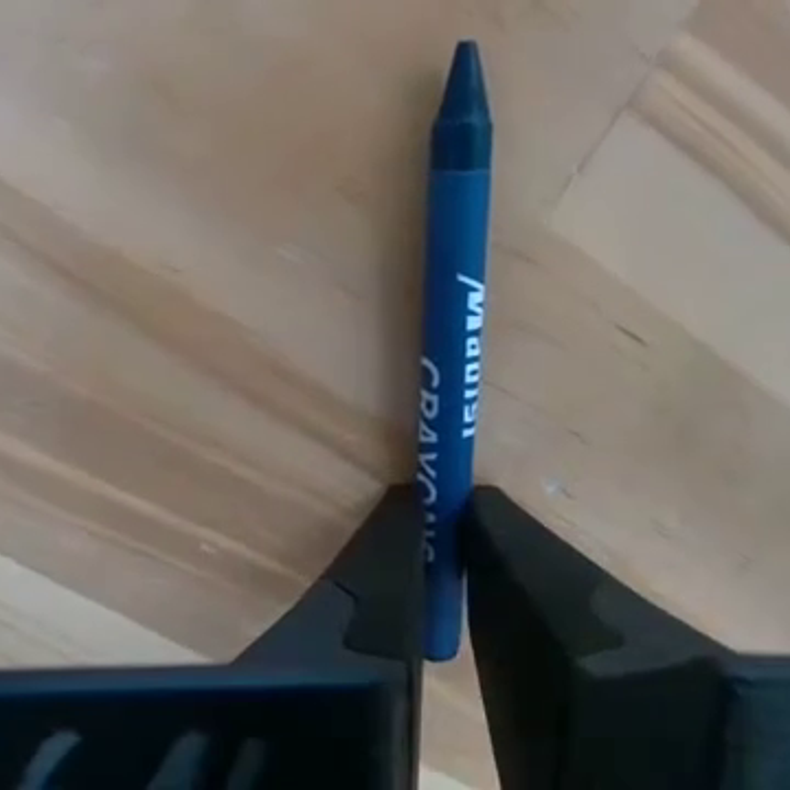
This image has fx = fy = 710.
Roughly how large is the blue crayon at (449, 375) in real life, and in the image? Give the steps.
Actual span ≈ 8.5 cm
Endpoints: (437, 661), (465, 43)
Span in the image = √((465 - 437)² + (661 - 43)²) = 619 px
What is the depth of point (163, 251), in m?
0.090
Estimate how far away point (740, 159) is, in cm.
8.9
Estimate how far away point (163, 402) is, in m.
0.098
